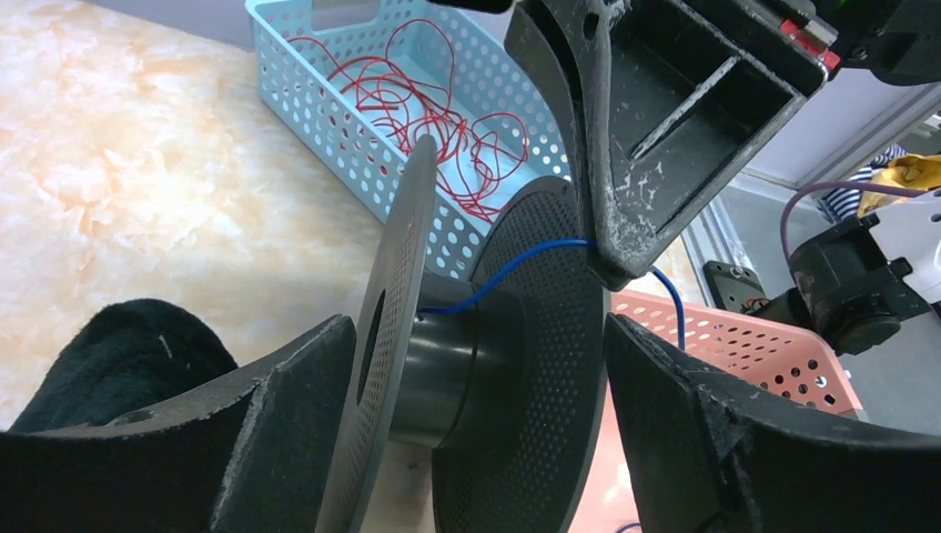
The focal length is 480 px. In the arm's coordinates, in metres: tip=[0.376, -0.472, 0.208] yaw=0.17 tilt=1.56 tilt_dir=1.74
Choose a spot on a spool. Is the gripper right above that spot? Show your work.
Spool: pixel (443, 368)
Where the gripper would land: (429, 412)
Gap right in the image ≈ 0.001 m
Gap up in the image ≈ 0.013 m
Image right, in the arm's axes = (cos(yaw), sin(yaw)) = (cos(0.17), sin(0.17)) = (0.986, 0.169)
Image up, in the arm's axes = (-sin(yaw), cos(yaw)) = (-0.169, 0.986)
Move = gap right × image right + gap up × image up = 0.001 × (0.986, 0.169) + 0.013 × (-0.169, 0.986) = (-0.001, 0.013) m
Target = tip + move = (0.376, -0.472) + (-0.001, 0.013) = (0.375, -0.459) m
Distance to move = √((-0.001)² + 0.013²) = 0.013 m
Lined up (within 0.02 m)? 0.013 < 0.02, so yes
